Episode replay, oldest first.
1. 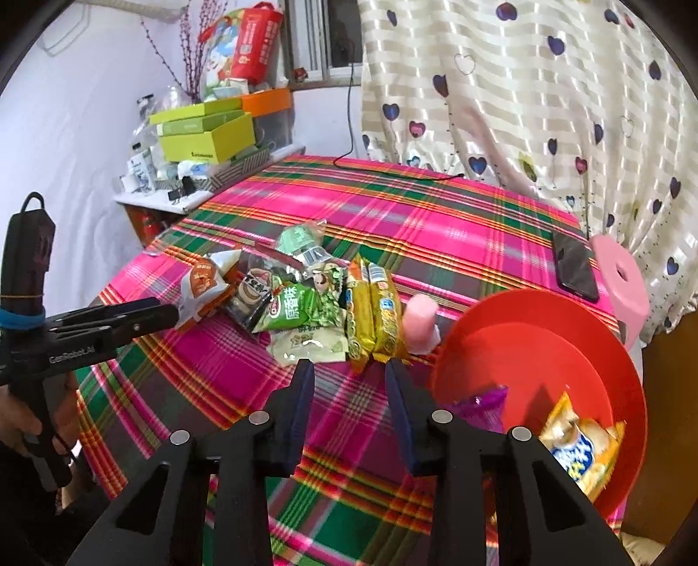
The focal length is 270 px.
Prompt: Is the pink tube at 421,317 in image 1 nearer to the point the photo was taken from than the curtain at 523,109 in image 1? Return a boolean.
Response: True

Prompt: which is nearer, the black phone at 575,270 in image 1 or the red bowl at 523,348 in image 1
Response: The red bowl

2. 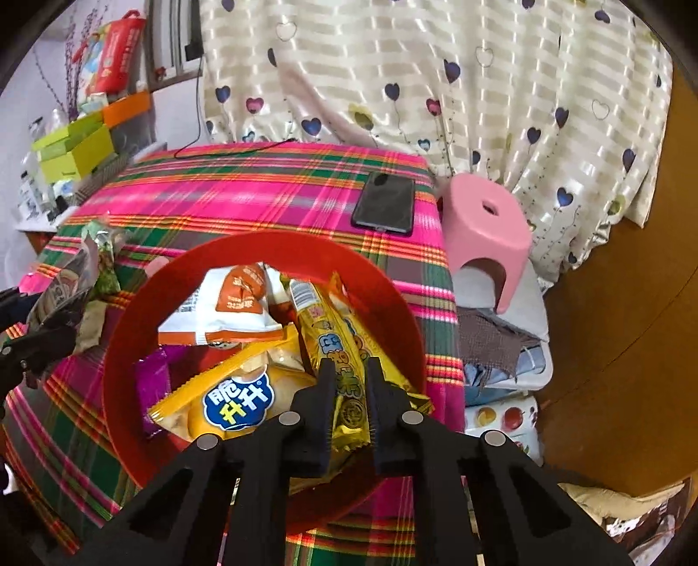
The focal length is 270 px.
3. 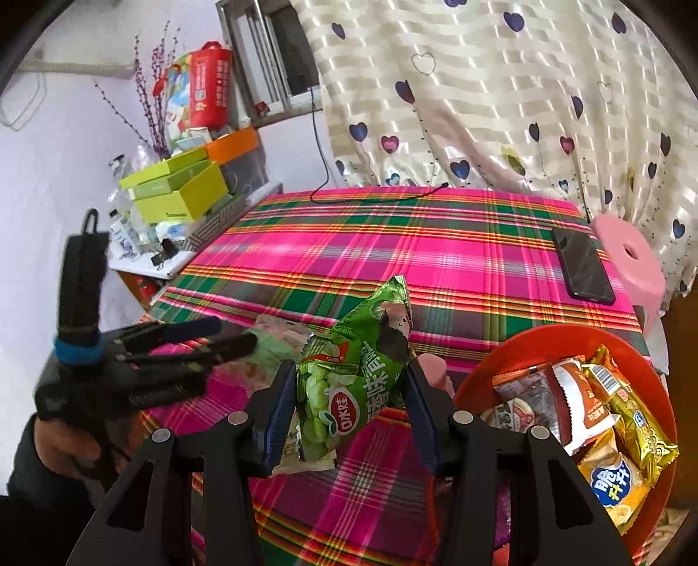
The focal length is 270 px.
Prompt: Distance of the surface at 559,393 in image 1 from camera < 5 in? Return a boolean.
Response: False

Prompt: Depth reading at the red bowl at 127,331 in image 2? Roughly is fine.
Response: Around 6 in

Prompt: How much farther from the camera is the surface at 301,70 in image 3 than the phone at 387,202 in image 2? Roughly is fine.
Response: 10 in

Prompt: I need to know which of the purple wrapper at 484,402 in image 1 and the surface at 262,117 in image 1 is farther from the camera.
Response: The surface at 262,117 in image 1

